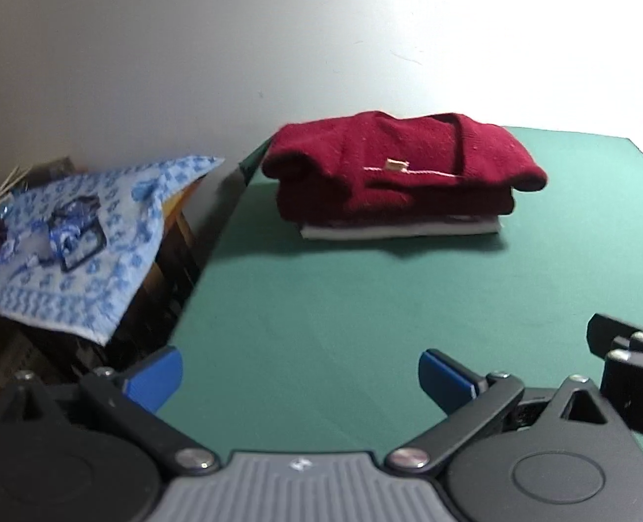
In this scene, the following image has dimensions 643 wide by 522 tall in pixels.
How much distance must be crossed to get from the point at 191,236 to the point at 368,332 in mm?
599

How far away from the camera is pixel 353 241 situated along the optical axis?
1.371ft

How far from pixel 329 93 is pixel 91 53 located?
20.86 inches

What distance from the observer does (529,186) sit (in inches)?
13.80

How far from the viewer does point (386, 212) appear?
394 mm

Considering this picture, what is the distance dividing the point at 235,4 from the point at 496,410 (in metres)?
0.706

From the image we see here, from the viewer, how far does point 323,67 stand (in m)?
0.610

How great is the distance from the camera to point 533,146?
1.791 ft

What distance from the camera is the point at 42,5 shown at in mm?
482

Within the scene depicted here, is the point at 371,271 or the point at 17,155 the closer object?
the point at 371,271

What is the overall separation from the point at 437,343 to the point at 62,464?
0.981ft

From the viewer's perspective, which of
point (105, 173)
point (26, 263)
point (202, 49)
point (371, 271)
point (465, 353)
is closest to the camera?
point (465, 353)

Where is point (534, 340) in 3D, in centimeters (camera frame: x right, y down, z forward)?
(19.3, 7.1, 28.7)

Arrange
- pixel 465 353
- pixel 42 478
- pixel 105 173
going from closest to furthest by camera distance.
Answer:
1. pixel 42 478
2. pixel 465 353
3. pixel 105 173

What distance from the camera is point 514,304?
32.0 cm

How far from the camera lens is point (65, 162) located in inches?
30.14

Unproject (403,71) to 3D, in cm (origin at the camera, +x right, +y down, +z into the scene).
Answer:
(15.3, -34.6, 59.9)

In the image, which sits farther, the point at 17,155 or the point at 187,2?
the point at 17,155

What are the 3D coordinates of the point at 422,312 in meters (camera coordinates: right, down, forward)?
(0.094, 0.048, 0.332)

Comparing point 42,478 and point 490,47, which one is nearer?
point 42,478

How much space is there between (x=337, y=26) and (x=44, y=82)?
697mm

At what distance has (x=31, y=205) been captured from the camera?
2.252 ft

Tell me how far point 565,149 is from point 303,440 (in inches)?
24.69
